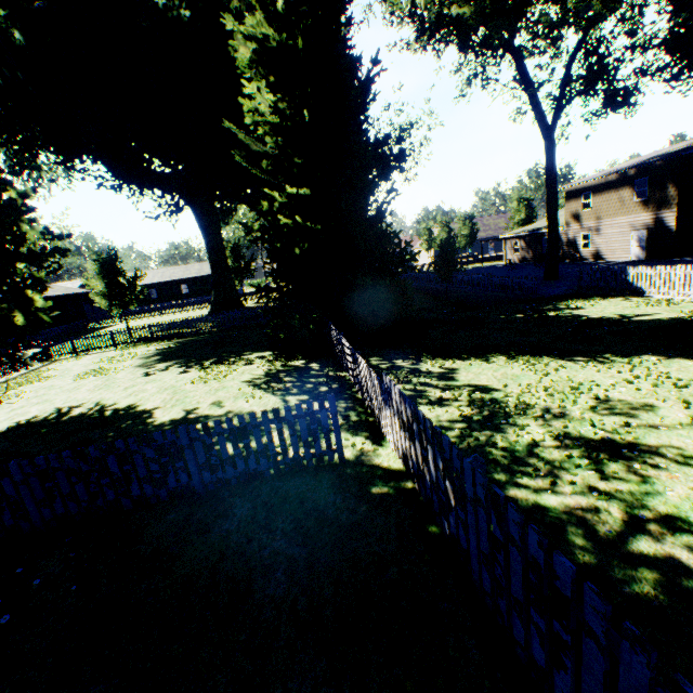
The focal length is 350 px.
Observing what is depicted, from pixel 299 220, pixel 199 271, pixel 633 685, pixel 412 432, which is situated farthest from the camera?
pixel 199 271

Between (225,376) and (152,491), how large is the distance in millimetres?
7403

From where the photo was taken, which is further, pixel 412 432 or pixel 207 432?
pixel 207 432

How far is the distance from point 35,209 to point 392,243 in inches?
909

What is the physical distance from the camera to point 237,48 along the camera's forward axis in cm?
1279

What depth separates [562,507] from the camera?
456cm

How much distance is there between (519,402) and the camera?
7.51 metres

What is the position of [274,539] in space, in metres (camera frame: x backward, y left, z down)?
(-4.77, 0.99, 2.66)

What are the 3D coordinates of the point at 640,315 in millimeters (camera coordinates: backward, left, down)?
(-12555, -10652, -1118)

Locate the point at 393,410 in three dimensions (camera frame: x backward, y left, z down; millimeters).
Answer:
(-5770, -784, 1073)

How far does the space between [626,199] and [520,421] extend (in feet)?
103

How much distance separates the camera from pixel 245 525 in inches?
202

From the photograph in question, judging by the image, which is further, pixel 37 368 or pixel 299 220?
pixel 37 368

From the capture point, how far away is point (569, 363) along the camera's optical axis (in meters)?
9.26

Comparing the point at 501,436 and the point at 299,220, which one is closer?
the point at 501,436

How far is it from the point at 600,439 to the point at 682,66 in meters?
28.3

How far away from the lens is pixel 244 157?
31469 mm

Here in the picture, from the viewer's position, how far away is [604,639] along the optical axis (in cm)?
190

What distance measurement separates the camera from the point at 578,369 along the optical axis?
8750mm

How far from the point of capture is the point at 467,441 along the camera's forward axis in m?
6.40

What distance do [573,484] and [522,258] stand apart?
42.1 meters

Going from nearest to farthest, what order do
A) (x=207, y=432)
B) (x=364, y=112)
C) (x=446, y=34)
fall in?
1. (x=207, y=432)
2. (x=364, y=112)
3. (x=446, y=34)

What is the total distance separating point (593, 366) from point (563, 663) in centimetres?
819
